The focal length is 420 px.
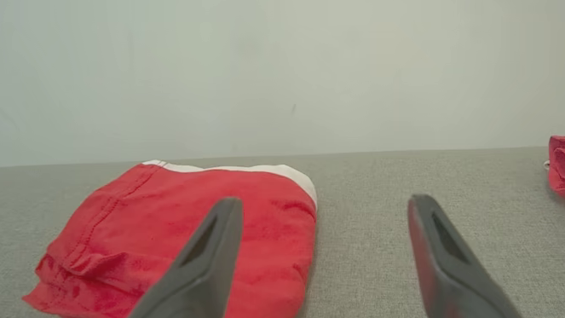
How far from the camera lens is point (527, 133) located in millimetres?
555

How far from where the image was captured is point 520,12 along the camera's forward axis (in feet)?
1.629

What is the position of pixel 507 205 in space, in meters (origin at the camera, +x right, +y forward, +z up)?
(0.171, 0.299, -0.036)

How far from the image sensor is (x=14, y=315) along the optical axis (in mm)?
257

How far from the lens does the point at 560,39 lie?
0.494 m

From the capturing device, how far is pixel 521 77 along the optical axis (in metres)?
0.529

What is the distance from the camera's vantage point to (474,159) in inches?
14.49

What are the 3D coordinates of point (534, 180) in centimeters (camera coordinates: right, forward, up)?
(21.2, 32.9, -1.8)

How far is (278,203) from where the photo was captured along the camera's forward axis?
27.5 centimetres

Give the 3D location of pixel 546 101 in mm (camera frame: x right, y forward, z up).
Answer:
(360, 530, 78)

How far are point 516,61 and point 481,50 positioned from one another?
49 millimetres

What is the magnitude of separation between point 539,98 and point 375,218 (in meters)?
0.391

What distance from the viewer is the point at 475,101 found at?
0.559 meters

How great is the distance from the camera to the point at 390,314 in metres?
0.226
